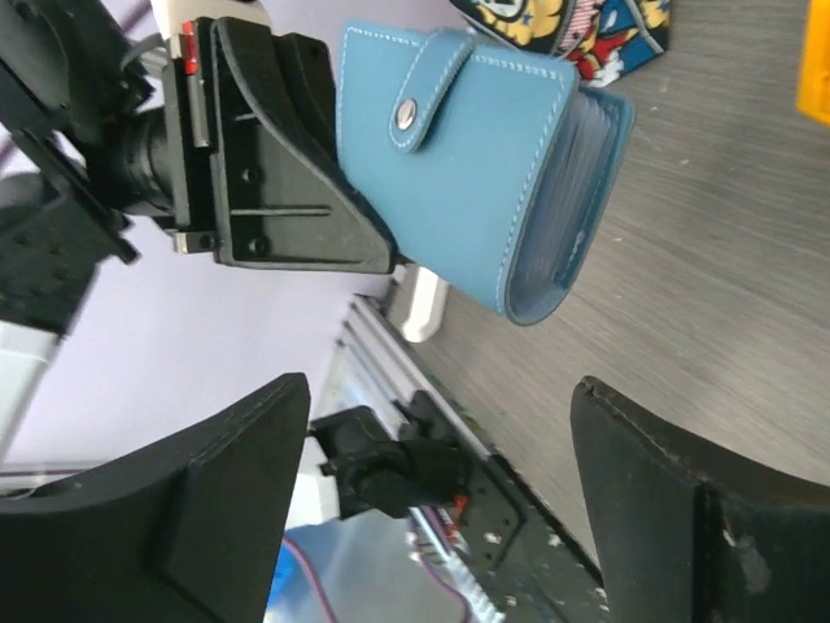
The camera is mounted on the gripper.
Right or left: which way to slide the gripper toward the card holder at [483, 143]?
right

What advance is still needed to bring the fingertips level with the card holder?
6cm

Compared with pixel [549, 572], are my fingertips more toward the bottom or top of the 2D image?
top

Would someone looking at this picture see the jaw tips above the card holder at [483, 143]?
no

